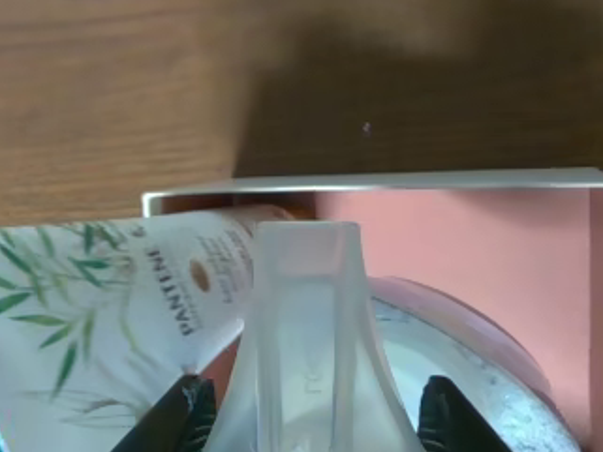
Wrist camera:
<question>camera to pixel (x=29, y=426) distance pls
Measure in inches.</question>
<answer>5.9 inches</answer>
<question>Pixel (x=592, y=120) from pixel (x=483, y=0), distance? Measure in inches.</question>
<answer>3.1 inches</answer>
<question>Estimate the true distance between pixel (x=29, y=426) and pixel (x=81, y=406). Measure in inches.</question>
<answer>0.6 inches</answer>
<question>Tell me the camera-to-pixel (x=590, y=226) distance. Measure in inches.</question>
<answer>11.4 inches</answer>
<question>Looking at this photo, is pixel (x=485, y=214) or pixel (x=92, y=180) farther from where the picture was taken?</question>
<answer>Pixel (x=92, y=180)</answer>
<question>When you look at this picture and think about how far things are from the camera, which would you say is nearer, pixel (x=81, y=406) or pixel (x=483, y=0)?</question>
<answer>Pixel (x=81, y=406)</answer>
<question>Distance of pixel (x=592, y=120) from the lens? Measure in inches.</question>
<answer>11.3 inches</answer>
